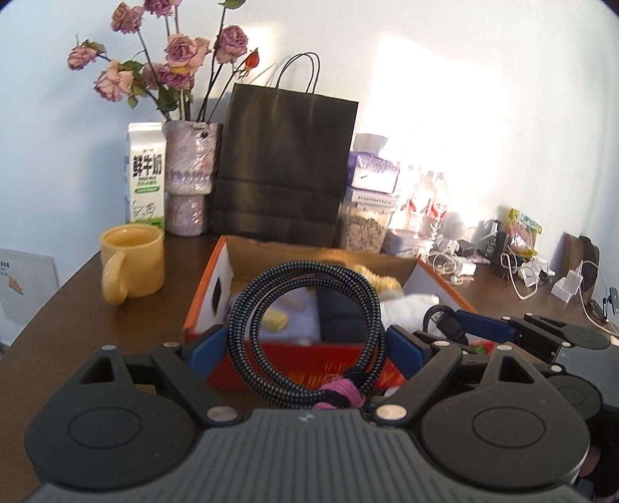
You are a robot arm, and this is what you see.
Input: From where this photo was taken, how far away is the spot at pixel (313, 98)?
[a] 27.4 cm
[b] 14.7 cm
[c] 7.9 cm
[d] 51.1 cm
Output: [d] 51.1 cm
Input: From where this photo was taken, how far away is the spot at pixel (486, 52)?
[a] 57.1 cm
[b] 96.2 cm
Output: [a] 57.1 cm
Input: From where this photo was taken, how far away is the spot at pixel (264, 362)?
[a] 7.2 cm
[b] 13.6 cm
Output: [b] 13.6 cm
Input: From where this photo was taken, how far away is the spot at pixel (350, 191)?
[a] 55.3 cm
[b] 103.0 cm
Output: [a] 55.3 cm
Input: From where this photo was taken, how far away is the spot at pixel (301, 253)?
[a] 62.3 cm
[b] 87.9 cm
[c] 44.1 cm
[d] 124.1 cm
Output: [c] 44.1 cm
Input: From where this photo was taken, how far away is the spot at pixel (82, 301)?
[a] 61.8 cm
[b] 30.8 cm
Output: [b] 30.8 cm
